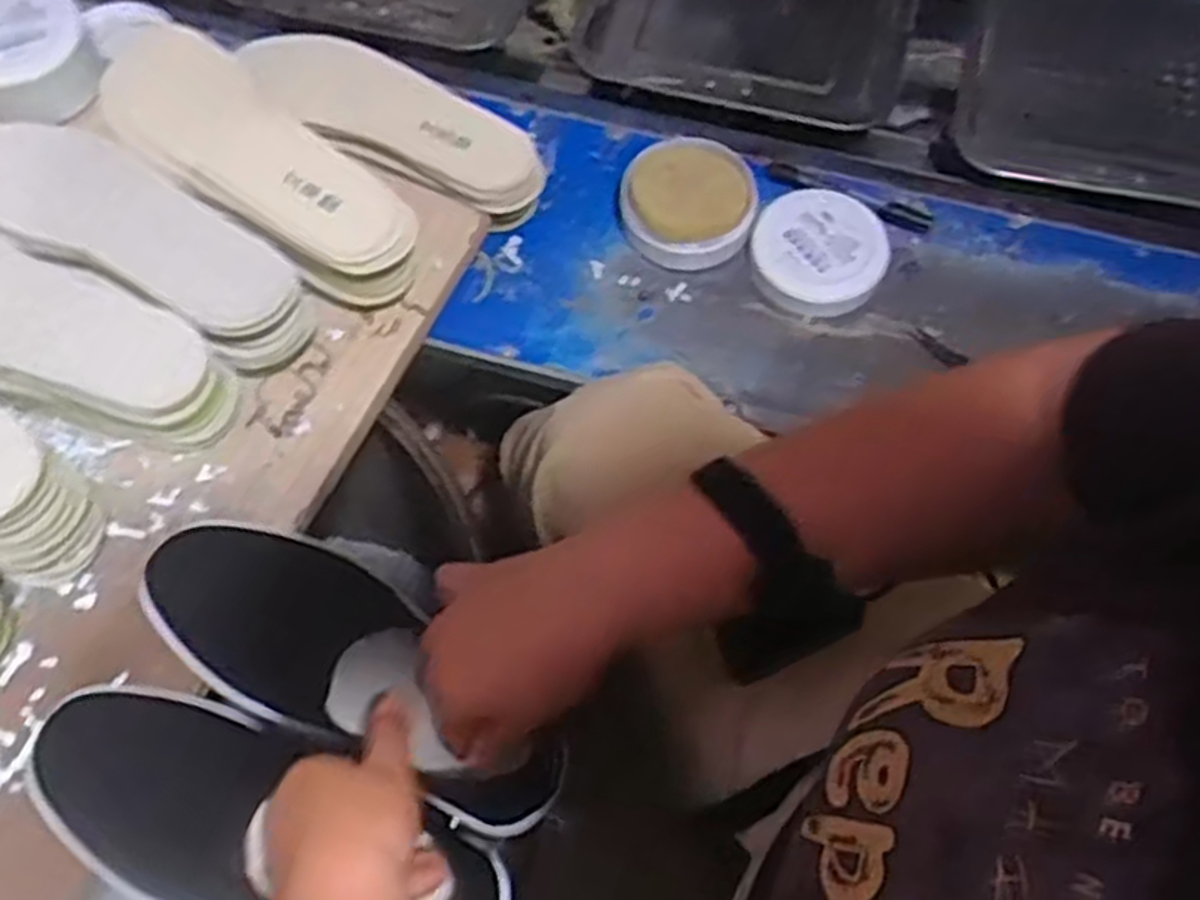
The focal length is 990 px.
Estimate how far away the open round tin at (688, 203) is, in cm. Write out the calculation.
Endpoints: (617, 202), (759, 202)
Physical span ≈ 11.2 cm
Apparent span = 759 − 617 = 142 px
Distance from the camera = focal length × physical span ÷ apparent span = 990 × 11.2 ÷ 142 = 78.1 cm
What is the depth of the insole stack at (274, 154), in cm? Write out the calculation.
Endpoints: (113, 54), (413, 282)
Physical span ≈ 26.5 cm
Apparent span = √((413 − 113)² + (282 − 54)²) = 377 px
Distance from the camera = focal length × physical span ÷ apparent span = 990 × 26.5 ÷ 377 = 69.6 cm
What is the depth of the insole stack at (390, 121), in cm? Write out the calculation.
Endpoints: (243, 45), (538, 204)
Physical span ≈ 25.6 cm
Apparent span = √((538 − 243)² + (204 − 45)²) = 335 px
Distance from the camera = focal length × physical span ÷ apparent span = 990 × 25.6 ÷ 335 = 75.7 cm
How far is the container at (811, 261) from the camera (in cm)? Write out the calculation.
Endpoints: (748, 253), (890, 253)
Physical span ≈ 11.1 cm
Apparent span = 890 − 748 = 142 px
Distance from the camera = focal length × physical span ÷ apparent span = 990 × 11.1 ÷ 142 = 77.4 cm
